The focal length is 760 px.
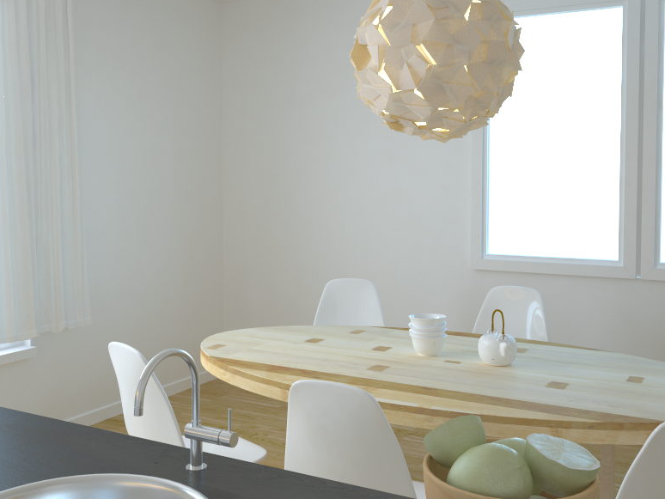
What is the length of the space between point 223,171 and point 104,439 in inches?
164

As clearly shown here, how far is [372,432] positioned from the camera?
6.61ft

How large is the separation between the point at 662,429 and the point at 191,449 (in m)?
1.09

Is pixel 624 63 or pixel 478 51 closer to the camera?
pixel 478 51

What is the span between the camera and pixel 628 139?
4.11m

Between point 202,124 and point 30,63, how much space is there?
149 cm

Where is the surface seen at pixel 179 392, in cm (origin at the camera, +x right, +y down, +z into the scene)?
(-103, 96, 517)

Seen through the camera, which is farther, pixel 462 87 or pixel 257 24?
pixel 257 24

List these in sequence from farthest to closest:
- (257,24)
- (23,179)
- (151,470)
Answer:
(257,24), (23,179), (151,470)

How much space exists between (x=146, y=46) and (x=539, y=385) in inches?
130

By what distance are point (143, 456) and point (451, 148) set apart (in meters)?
3.59

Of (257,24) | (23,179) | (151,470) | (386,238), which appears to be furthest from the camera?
(257,24)

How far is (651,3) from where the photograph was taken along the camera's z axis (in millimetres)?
3990

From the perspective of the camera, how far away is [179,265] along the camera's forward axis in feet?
16.8

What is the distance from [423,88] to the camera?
8.50 feet

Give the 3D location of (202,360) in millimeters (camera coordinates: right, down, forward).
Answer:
(-543, 460, 3193)

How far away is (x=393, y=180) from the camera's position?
4844mm

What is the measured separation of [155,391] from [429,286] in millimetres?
2645

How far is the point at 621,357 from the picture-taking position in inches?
121

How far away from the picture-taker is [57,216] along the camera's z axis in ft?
13.4

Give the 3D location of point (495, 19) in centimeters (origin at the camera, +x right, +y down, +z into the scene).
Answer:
(57, -80, 262)

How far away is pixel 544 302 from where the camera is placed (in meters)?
4.45

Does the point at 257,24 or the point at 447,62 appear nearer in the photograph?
the point at 447,62
